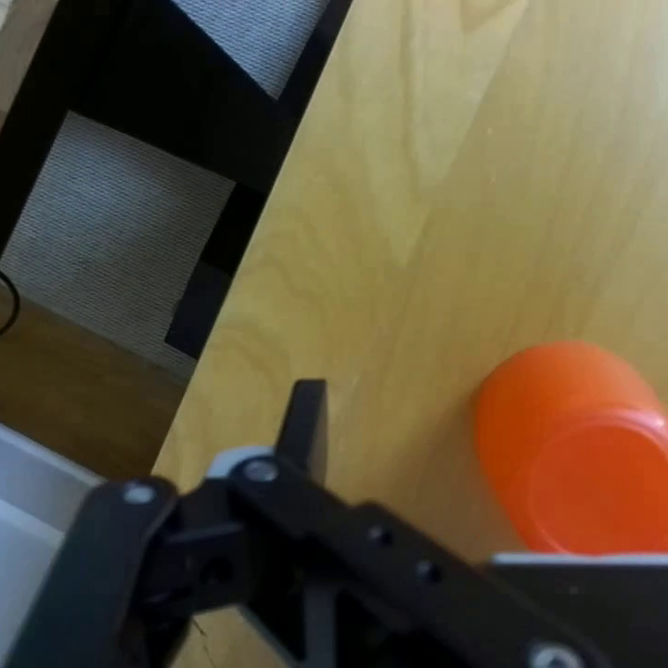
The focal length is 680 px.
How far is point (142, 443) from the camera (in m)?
1.168
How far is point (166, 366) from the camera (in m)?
1.145
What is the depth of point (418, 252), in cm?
28.9
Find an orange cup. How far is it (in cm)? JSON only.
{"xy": [581, 443], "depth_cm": 20.4}
